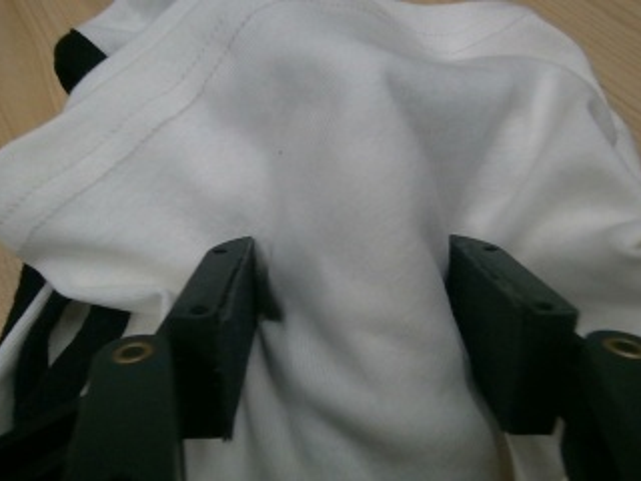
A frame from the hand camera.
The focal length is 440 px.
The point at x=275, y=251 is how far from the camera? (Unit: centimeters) about 9.8 cm
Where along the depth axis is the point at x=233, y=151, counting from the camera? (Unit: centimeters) about 11.8 cm
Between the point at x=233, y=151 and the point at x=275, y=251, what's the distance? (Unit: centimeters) about 3.6 cm
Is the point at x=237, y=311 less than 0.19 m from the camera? yes
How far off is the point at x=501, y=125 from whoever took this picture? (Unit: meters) about 0.118 m
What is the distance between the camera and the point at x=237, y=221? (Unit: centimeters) about 10.8 cm
